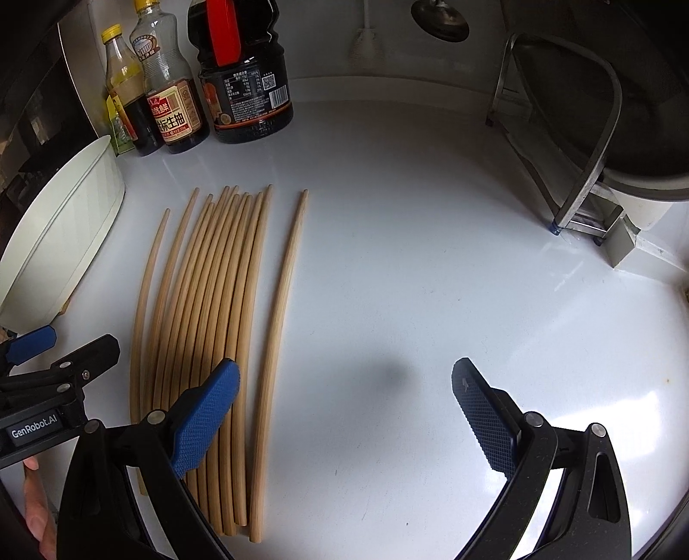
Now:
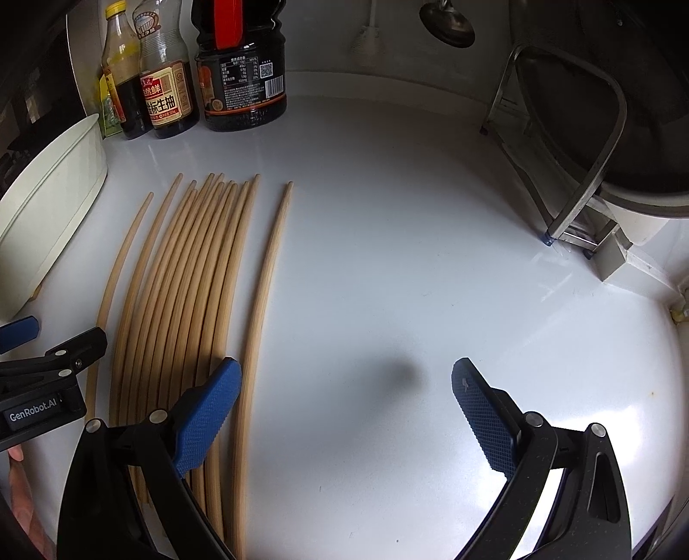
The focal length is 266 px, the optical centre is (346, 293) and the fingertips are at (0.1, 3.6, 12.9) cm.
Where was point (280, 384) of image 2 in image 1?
[298, 383]
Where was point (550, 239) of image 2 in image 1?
[558, 229]
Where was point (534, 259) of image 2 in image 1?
[542, 250]
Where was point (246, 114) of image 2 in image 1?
[255, 125]
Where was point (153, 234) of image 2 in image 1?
[176, 245]
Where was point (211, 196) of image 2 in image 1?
[228, 208]
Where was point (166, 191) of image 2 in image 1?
[185, 205]
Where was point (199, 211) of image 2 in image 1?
[217, 223]
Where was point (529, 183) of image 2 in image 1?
[534, 172]
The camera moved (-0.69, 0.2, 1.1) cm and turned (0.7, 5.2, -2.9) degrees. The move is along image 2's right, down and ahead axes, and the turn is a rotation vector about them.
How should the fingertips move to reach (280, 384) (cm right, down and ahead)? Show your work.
In image 1: (298, 383)
Lens distortion: too large to triangulate
Depth by eye ≈ 11.8 cm
Right of the camera ≈ -3.1 cm
Down from the camera ≈ 4.3 cm
From the fingertips = (right, down, depth) − fingertips = (-3.1, 4.3, 11.8) − (0.1, 3.6, 12.9) = (-3.2, 0.7, -1.1) cm
Between the fingers? maybe
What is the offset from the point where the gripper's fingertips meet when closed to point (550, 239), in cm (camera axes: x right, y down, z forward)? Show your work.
In image 1: (558, 229)
Lens distortion: too large to triangulate
Depth by eye ≈ 17.9 cm
Right of the camera ≈ 18.1 cm
Down from the camera ≈ -4.7 cm
From the fingertips = (right, down, depth) − fingertips = (18.1, -4.7, 17.9) − (0.1, 3.6, 12.9) = (18.0, -8.3, 5.0) cm
Between the fingers? no
